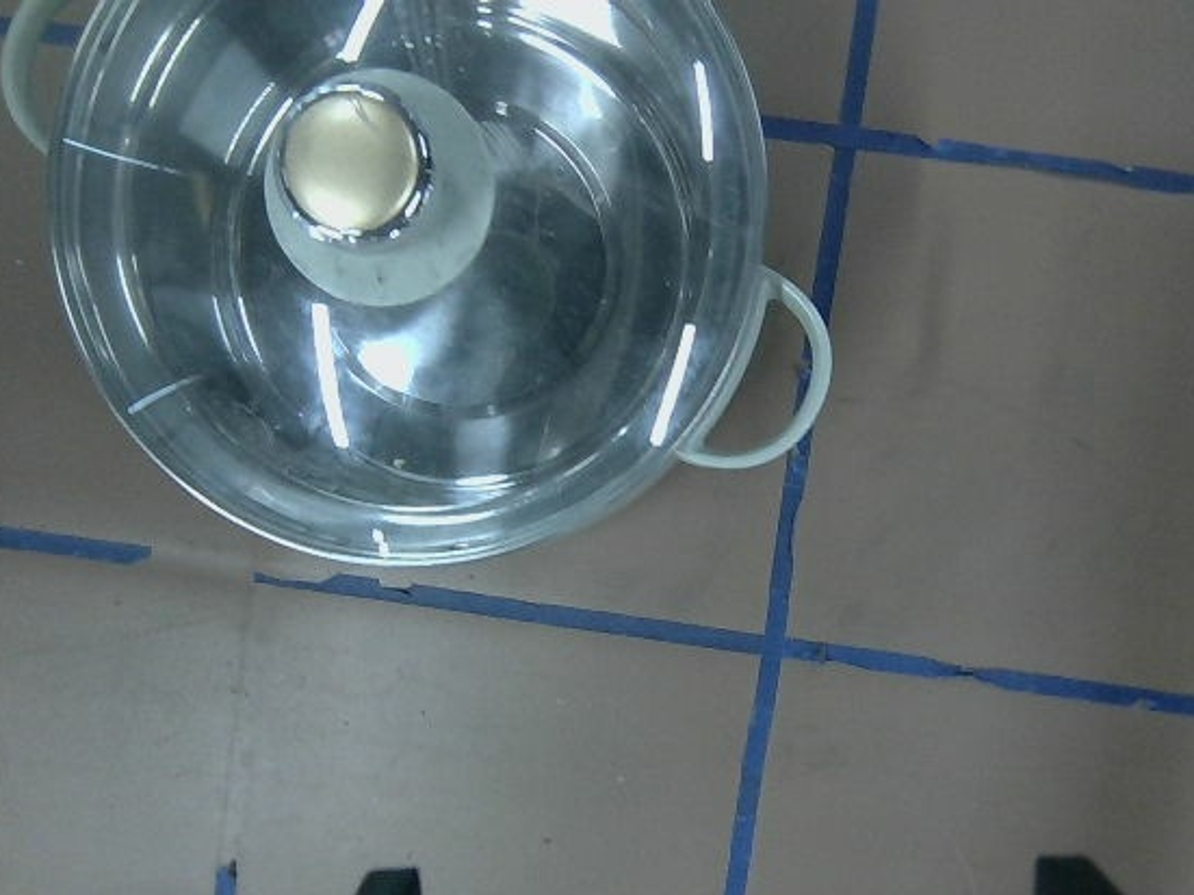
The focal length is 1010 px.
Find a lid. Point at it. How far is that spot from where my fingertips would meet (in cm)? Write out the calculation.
Where the fingertips would meet: at (722, 883), depth ≈ 16.0 cm
Lid: at (410, 261), depth ≈ 29.6 cm
Forward = object depth − fingertip depth = 29.6 − 16.0 = 13.6 cm
Right of the fingertips ≈ -8.2 cm
Down from the fingertips ≈ -13.4 cm
Distance = √(forward² + right² + down²) = √(13.6² + (-8.2)² + (-13.4)²) = 20.8 cm
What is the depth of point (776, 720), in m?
0.482
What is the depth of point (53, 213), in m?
0.335
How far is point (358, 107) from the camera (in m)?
0.275
